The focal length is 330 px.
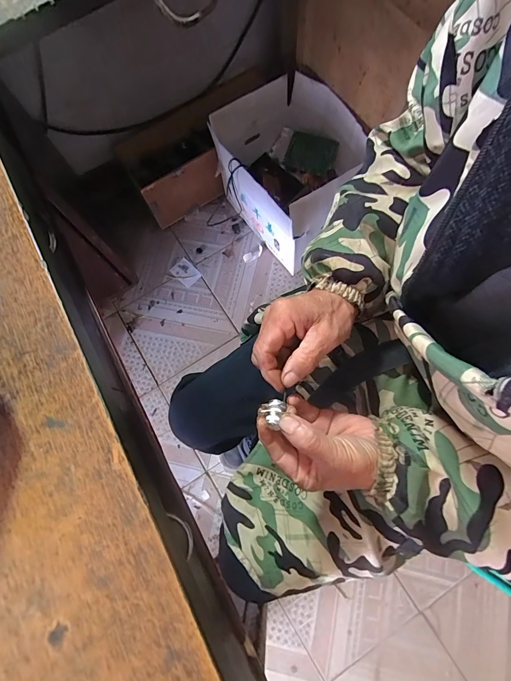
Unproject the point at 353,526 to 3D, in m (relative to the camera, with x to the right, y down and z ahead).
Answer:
(0.131, 0.248, 0.437)

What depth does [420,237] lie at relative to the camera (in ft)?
0.887

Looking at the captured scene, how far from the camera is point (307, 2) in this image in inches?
32.78

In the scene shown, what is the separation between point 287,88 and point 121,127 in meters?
0.563

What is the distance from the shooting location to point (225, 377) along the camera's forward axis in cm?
53.6

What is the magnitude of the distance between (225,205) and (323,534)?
1.208 metres

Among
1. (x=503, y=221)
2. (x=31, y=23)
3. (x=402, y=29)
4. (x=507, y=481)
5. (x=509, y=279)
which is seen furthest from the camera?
(x=402, y=29)

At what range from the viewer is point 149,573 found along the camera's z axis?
0.198 metres

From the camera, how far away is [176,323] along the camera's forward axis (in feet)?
3.708

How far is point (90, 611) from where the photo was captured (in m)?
0.194

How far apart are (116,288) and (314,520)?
85.2 cm

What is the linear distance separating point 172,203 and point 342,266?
1.016 m

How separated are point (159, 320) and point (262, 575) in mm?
868

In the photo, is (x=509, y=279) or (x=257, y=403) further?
(x=257, y=403)

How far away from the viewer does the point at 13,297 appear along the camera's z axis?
25.3cm

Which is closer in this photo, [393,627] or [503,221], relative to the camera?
[503,221]

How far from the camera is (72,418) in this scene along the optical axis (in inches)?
8.89

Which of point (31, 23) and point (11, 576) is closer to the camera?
point (11, 576)

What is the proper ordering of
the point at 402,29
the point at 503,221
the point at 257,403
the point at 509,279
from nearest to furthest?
the point at 503,221 < the point at 509,279 < the point at 257,403 < the point at 402,29

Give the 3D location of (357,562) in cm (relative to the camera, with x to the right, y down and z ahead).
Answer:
(13.9, 30.2, 44.5)

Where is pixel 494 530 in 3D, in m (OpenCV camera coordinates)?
(0.196, 0.156, 0.269)

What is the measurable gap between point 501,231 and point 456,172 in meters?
0.080

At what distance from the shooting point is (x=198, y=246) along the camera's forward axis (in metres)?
1.231
